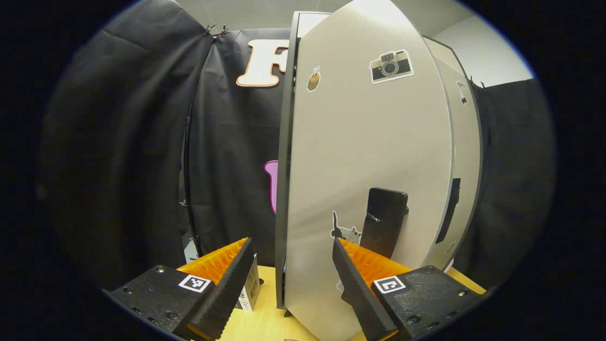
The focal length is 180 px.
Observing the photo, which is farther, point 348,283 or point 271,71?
point 271,71

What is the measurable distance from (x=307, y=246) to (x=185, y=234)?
701 mm

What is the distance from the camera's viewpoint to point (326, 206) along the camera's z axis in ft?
0.705

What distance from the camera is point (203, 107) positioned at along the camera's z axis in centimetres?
58.6

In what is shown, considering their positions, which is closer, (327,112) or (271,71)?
(327,112)

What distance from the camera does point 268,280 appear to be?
633mm

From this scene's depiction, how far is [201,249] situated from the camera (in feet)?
2.083

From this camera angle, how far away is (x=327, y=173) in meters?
0.215

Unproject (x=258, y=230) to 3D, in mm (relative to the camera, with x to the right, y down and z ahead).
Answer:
(-189, 293, 688)

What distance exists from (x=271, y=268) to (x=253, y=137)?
706 millimetres

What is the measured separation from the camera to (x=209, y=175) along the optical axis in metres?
0.625

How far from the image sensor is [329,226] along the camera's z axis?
20.8 cm

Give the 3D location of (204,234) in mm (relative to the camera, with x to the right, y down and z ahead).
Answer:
(-426, 326, 631)

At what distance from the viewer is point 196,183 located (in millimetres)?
611

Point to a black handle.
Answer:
(383, 219)

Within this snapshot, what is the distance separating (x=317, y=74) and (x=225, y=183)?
58.5cm

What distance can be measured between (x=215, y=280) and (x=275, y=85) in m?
0.698

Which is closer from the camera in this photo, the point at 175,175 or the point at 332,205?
the point at 332,205
